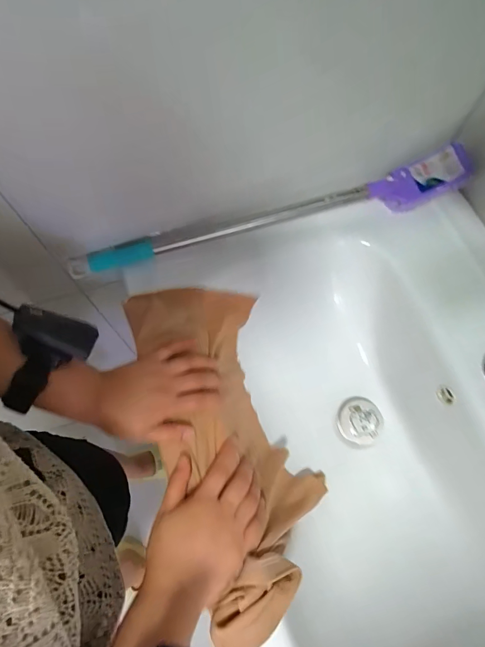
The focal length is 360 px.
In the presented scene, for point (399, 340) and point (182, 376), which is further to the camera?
point (399, 340)

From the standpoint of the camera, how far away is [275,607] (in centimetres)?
33.0

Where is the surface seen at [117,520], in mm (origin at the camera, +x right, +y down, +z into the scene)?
(-195, 306, 533)

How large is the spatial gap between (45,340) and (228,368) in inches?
9.04

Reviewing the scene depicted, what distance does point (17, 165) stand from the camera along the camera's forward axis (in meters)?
0.438

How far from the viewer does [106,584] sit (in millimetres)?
305

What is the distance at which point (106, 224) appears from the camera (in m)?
0.556

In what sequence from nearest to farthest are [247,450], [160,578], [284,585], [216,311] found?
[160,578]
[284,585]
[247,450]
[216,311]

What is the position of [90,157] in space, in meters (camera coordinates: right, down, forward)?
(-0.191, -0.206, 0.445)

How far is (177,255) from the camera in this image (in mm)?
481

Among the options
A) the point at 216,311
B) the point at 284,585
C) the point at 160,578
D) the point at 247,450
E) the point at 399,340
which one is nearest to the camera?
the point at 160,578

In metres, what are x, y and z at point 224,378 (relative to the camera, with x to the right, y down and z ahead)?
(-0.023, 0.071, 0.451)

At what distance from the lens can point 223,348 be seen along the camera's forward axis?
48.3cm

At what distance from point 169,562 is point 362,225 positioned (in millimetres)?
468

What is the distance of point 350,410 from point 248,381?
175 mm

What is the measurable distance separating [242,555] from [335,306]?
368mm

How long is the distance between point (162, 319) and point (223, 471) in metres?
0.191

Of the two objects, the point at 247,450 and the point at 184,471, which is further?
the point at 247,450

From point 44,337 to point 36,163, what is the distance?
255mm

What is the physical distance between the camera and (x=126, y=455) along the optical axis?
1159 mm

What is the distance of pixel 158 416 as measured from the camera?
1.222 ft

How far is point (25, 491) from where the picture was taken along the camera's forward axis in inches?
9.26

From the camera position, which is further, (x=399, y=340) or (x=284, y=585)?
(x=399, y=340)
